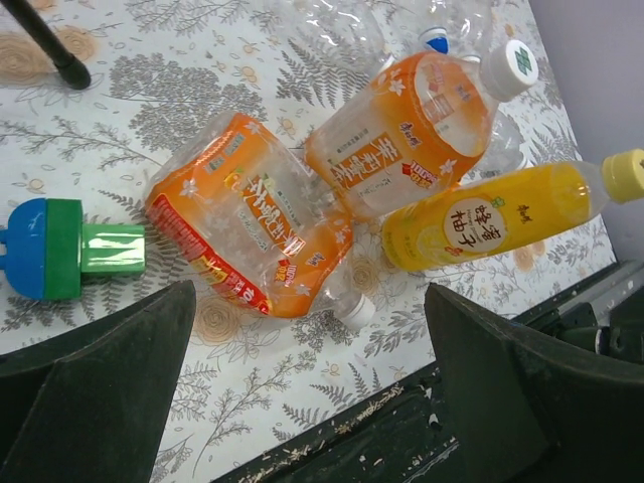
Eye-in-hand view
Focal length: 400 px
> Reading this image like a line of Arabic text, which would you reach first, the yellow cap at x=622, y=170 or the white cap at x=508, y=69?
the yellow cap
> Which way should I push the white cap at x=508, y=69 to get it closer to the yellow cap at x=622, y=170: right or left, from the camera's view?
right
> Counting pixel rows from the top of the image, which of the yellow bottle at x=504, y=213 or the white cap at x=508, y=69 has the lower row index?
the white cap
